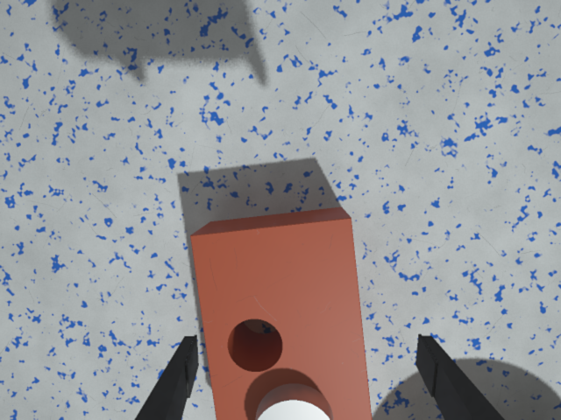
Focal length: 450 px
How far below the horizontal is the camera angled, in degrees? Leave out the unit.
83
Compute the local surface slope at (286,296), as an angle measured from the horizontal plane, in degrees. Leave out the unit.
0
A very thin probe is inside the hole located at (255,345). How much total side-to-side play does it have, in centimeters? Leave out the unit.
3
